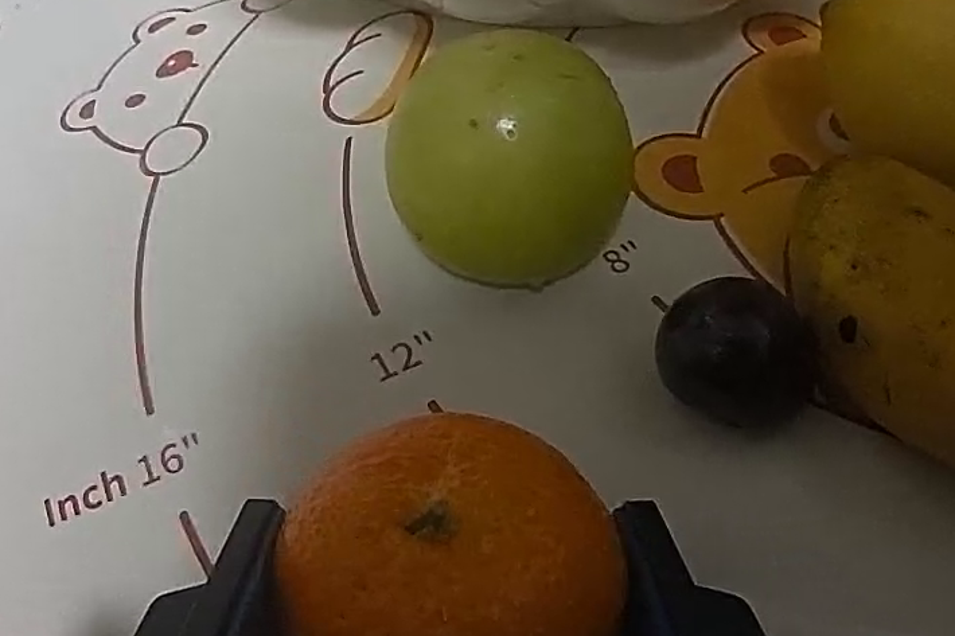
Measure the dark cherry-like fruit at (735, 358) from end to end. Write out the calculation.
Actual span ≈ 2.5 cm
Opposite edges: (735, 277), (735, 425)
Span in the image = 425 − 277 = 148 px
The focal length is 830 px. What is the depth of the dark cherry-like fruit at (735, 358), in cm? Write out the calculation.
Distance from the camera = focal length × actual span / span in the image = 830 × 2.5 / 148 = 14.0 cm
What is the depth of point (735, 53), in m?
0.213
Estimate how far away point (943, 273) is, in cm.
11.6
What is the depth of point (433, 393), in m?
0.152
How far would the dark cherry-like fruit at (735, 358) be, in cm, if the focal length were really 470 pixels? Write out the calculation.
Distance from the camera = focal length × actual span / span in the image = 470 × 2.5 / 148 = 7.9 cm
